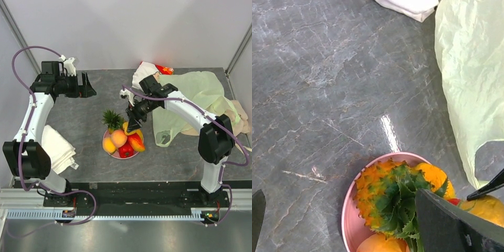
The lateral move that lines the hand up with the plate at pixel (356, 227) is 23 millimetres right.
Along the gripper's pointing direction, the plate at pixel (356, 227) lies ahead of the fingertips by 98 millimetres.
